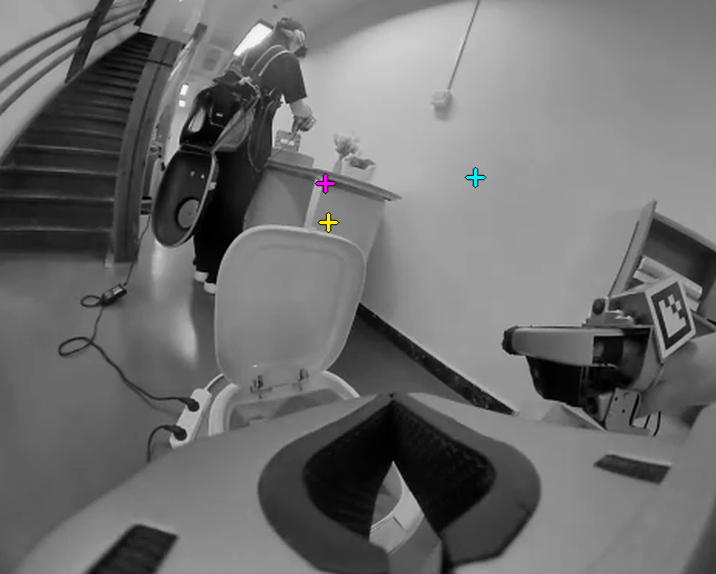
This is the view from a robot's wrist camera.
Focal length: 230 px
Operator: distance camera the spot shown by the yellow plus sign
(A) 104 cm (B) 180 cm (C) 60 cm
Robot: A
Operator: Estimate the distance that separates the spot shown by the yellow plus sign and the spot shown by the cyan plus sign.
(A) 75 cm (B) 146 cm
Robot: A
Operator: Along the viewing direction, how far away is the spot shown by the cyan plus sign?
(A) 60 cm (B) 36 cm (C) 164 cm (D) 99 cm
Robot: D
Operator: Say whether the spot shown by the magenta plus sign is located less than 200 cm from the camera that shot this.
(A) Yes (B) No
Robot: A
